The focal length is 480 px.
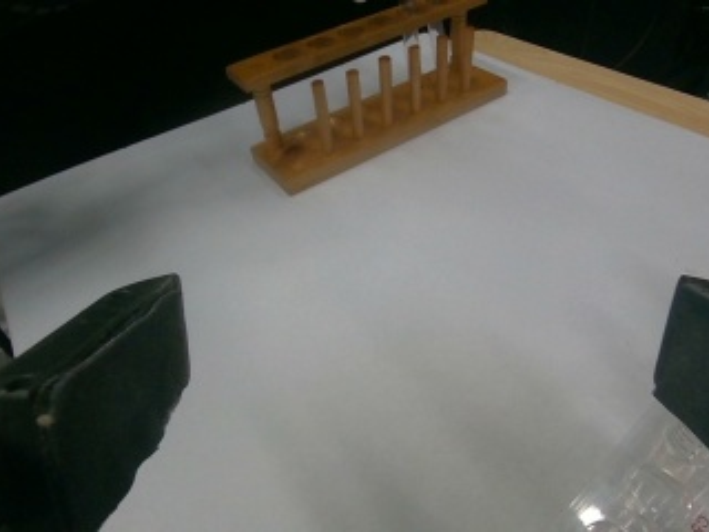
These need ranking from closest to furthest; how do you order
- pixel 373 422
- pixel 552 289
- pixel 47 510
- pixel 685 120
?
pixel 47 510, pixel 373 422, pixel 552 289, pixel 685 120

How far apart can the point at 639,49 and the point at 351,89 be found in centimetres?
132.7

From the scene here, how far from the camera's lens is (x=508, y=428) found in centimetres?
22.8

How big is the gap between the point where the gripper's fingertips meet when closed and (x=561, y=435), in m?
0.158

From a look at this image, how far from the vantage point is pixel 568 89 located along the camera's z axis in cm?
45.1

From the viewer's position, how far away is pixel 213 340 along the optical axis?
0.288 meters

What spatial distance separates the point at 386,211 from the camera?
1.161 feet

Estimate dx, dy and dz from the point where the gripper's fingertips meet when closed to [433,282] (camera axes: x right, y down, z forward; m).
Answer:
(0.037, 0.004, 0.188)

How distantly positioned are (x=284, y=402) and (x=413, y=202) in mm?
178

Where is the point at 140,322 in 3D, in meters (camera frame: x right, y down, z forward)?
(-0.032, 0.008, 0.073)

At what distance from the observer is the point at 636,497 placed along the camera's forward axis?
198mm

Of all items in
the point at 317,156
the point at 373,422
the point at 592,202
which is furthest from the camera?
the point at 317,156

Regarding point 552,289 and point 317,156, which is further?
point 317,156

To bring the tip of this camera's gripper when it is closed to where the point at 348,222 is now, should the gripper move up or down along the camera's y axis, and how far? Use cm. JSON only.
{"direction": "up", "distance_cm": 3.8}

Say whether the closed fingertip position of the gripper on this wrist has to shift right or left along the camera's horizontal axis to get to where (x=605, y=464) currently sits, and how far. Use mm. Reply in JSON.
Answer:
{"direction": "right", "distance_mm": 100}

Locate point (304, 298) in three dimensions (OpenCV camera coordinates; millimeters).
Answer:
(-31, 20, 304)

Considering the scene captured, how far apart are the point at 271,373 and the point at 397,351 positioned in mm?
71

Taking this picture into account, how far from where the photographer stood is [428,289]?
296 millimetres

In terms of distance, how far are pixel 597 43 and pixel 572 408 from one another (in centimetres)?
147.0

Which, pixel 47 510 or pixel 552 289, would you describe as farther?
pixel 552 289

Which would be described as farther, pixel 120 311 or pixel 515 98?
pixel 515 98

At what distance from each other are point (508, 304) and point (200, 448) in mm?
184

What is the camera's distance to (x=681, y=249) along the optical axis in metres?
0.294

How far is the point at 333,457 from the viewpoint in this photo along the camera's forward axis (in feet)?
0.752

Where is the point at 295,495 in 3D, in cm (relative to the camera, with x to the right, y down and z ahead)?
(-2.6, 10.4, 21.9)

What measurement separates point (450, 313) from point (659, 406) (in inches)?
4.46

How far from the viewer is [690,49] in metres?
1.347
